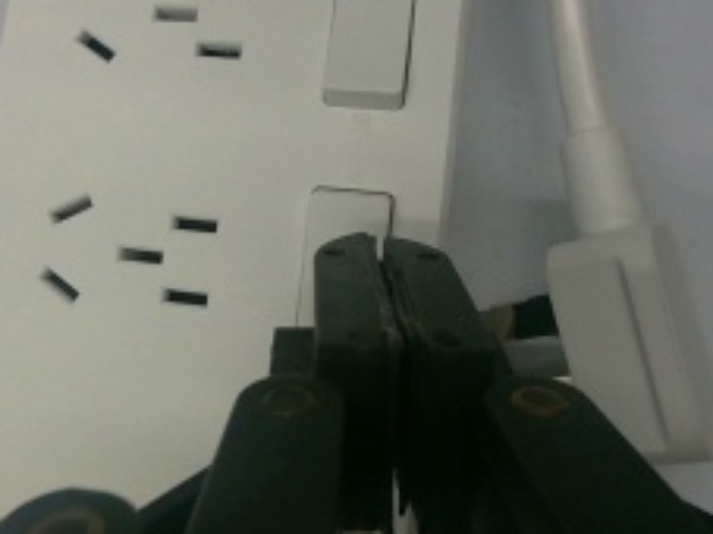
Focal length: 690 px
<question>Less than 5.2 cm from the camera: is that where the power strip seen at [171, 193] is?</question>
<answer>no</answer>
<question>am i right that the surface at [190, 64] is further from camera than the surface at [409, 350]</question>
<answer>yes</answer>
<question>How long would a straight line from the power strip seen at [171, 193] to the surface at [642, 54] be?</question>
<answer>9.6 cm</answer>
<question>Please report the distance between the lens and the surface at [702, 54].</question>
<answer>13.7 cm</answer>
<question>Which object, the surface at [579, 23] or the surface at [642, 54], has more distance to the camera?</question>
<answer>the surface at [642, 54]</answer>
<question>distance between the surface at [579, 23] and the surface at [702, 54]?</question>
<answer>3.8 cm</answer>
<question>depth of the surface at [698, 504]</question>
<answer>12.9 cm</answer>
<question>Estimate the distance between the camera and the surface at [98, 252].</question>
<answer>11.7 cm</answer>
